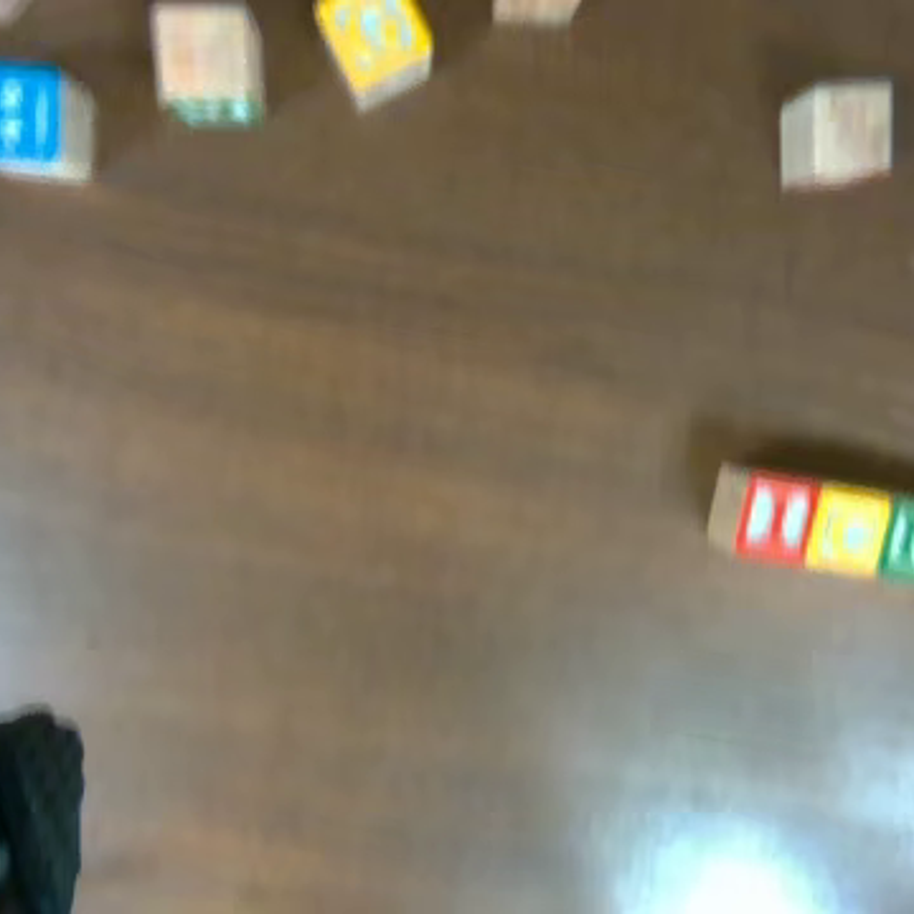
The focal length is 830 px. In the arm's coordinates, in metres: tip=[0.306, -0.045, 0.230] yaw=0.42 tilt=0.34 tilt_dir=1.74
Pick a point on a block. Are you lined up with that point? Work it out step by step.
Block: pixel (26, 105)
Going straight down, the gripper lands at: (433, 465)
Offset right in the picture ≈ -0.137 m
Offset up in the picture ≈ 0.125 m
Picture right, in the arm's axes = (cos(yaw), sin(yaw)) = (cos(0.42), sin(0.42)) = (0.913, 0.408)
Picture up, in the arm's axes = (-sin(yaw), cos(yaw)) = (-0.408, 0.913)
Move = offset right × picture right + offset up × picture up = -0.137 × (0.913, 0.408) + 0.125 × (-0.408, 0.913) = (-0.176, 0.058) m
Goal = tip + move = (0.306, -0.045) + (-0.176, 0.058) = (0.130, 0.013) m
Length of the move = √((-0.176)² + 0.058²) = 0.185 m
Lined up (within 0.02 m)? 0.185 ≥ 0.02, so no
